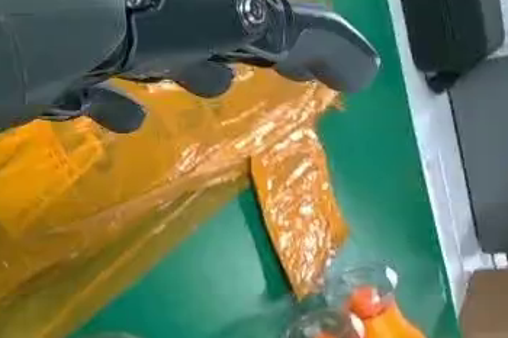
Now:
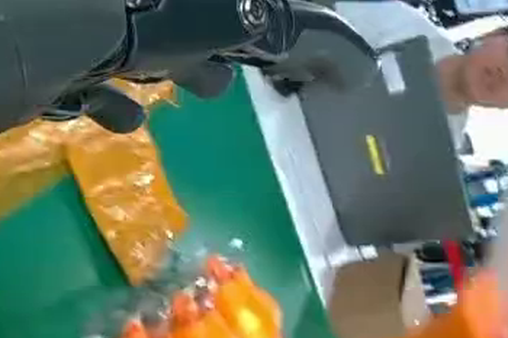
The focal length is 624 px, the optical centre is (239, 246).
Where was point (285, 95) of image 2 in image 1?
[437, 92]
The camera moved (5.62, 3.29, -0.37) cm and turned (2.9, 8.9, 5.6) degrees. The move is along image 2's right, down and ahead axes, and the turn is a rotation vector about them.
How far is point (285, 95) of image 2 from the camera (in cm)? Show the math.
Same point in image 1: (437, 92)
Lens distortion: small
Corrected for the turn = (437, 92) rotated by (-2.9, -8.9, -5.6) degrees = (320, 117)
Disparity in x = 320 - 285 = 35 px
Pixels from centre = 320 - 239 = 81 px
Depth = (focal length · move right - pixels from centre · move ahead) / disparity = (624 · 5.62 - 81 · (-0.37)) / 35 = (3506.88 - (-29.97)) / 35 = 3536.85 / 35 = 101.1 cm
